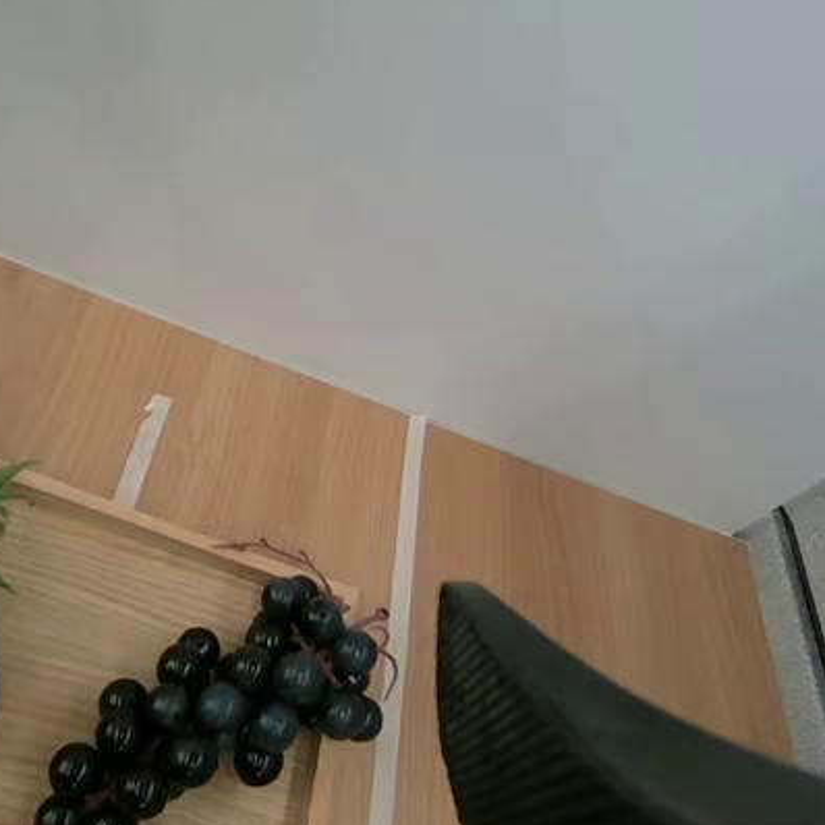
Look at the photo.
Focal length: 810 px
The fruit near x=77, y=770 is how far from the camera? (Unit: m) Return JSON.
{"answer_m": 0.315}
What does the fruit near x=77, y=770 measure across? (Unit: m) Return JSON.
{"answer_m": 0.020}
